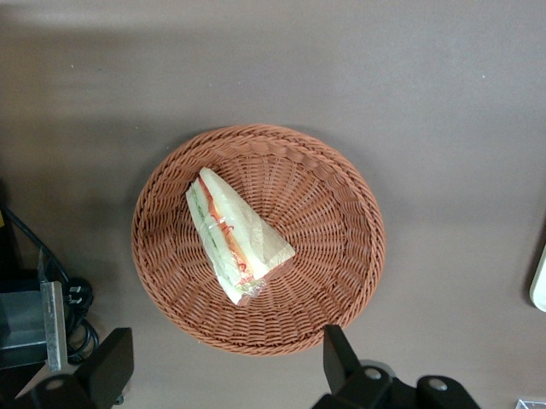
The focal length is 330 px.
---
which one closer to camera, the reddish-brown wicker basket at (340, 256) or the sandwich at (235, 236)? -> The sandwich.
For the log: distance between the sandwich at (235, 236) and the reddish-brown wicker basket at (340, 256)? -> Roughly 159mm.
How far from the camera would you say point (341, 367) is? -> Roughly 119mm.
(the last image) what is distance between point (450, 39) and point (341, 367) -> Roughly 372mm.
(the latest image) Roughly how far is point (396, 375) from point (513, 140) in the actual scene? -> Roughly 366mm.
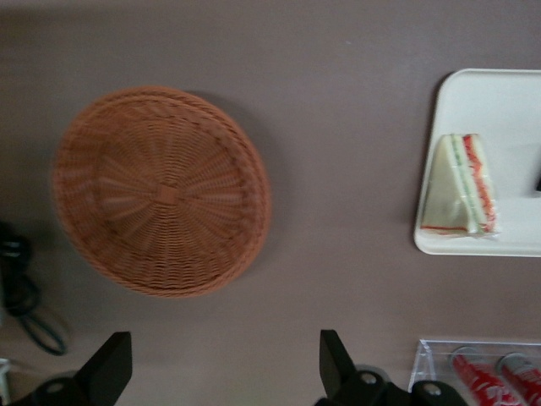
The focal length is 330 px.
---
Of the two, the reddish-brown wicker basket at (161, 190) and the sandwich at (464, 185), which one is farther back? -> The reddish-brown wicker basket.
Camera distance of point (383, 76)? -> Roughly 430mm.
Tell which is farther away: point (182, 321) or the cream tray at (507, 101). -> Point (182, 321).
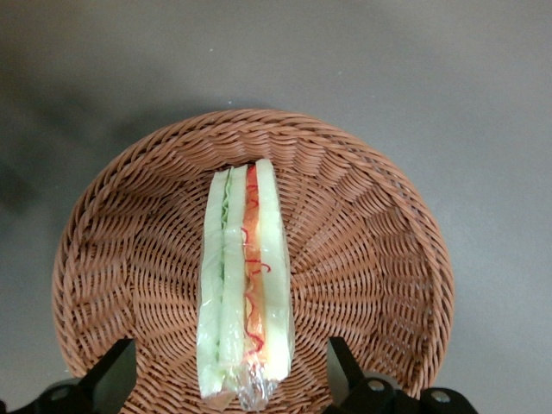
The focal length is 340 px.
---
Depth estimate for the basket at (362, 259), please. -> Roughly 277mm.
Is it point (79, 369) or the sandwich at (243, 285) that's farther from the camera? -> Point (79, 369).
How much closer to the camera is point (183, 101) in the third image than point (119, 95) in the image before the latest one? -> 122mm.
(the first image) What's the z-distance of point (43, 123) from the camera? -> Roughly 394mm.
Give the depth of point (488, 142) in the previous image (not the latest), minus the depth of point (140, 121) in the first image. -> 66mm.
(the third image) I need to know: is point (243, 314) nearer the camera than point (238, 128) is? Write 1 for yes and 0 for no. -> 1
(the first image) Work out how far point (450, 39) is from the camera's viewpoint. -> Roughly 352mm.
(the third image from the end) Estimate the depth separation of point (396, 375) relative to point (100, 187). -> Roughly 84mm.
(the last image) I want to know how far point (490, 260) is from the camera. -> Roughly 291mm.
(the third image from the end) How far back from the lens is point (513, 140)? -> Roughly 384mm.
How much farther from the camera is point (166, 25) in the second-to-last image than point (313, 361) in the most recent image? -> 121mm.
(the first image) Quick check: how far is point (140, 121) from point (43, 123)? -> Roughly 118mm.
